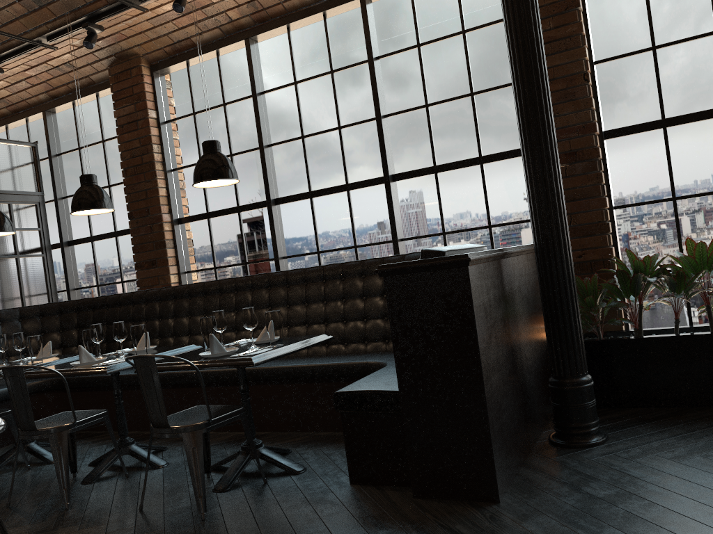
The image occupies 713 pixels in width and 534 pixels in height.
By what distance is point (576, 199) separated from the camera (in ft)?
14.6

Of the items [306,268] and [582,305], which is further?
[306,268]

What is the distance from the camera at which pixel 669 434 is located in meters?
3.44

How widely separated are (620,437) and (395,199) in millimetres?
2650

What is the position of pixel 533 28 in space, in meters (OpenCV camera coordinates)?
(0.99, -1.34, 3.46)

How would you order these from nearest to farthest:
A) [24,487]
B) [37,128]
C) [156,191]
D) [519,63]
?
[519,63] < [24,487] < [156,191] < [37,128]

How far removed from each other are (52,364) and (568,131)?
164 inches

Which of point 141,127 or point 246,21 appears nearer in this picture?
point 246,21

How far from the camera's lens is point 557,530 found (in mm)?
2480

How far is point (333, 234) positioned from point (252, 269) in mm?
971

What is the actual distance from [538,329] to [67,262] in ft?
18.2

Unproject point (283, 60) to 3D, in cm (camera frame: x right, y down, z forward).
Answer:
(-68, -192, 574)

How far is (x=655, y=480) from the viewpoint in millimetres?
2846

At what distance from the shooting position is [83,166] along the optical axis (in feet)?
23.0

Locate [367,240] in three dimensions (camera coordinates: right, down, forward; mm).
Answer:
(102, -237, 5463)

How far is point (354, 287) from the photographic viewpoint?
4.88 metres

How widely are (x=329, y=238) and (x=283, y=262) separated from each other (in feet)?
1.81

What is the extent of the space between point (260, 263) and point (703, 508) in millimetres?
4328

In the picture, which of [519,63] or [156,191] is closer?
[519,63]

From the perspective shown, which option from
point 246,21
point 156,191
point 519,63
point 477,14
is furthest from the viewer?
point 156,191

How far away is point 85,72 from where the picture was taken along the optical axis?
6598 mm

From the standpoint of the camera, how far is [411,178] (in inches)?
206

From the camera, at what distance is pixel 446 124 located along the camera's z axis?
16.7ft
